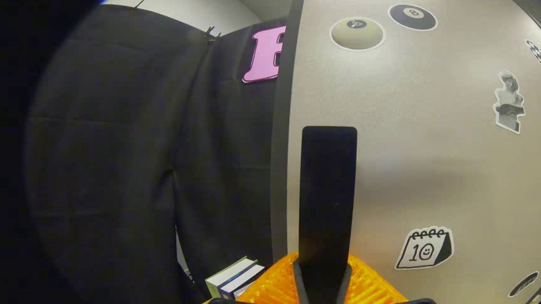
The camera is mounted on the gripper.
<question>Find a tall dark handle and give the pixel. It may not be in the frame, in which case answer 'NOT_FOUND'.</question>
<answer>(x=327, y=199)</answer>
